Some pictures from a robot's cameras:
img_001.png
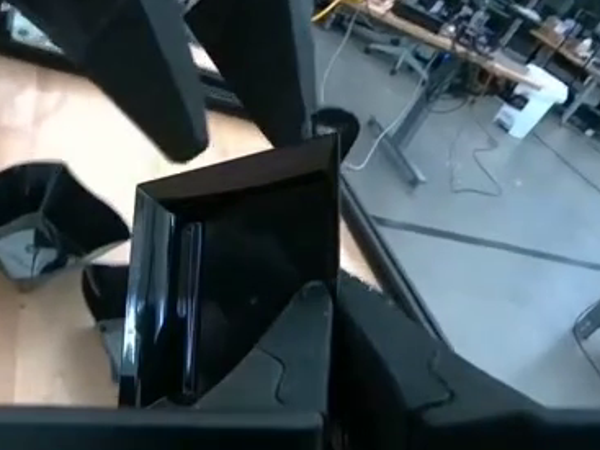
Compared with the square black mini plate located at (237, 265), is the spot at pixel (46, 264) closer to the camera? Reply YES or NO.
NO
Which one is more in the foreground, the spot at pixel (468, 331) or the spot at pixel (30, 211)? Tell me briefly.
The spot at pixel (30, 211).
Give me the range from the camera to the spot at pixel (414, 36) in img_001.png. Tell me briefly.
The camera is 7.8 feet from the spot at pixel (414, 36) in img_001.png.
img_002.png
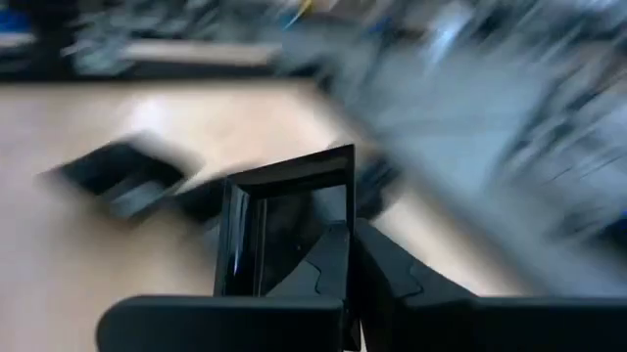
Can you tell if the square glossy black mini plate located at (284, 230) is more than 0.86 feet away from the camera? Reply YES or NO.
NO
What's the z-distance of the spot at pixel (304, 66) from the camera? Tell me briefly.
Close to 1.9 feet.
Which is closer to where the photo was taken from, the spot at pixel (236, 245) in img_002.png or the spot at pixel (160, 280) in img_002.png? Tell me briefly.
The spot at pixel (236, 245) in img_002.png.
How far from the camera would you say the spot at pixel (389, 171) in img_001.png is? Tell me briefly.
Approximately 9.6 feet.
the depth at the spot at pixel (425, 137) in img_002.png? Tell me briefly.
Maybe 7.7 feet.
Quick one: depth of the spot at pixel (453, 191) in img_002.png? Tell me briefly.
Approximately 6.1 feet.
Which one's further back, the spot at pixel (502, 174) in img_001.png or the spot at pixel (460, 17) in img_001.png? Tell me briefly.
The spot at pixel (502, 174) in img_001.png is the more distant one.
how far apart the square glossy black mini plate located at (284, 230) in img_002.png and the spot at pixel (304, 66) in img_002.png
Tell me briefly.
Approximately 1.6 feet.
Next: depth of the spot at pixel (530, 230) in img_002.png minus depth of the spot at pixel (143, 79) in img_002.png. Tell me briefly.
Roughly 4.0 feet farther from the camera.
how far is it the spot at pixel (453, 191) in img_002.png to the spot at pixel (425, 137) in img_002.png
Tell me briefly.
I'd say 2.0 feet.
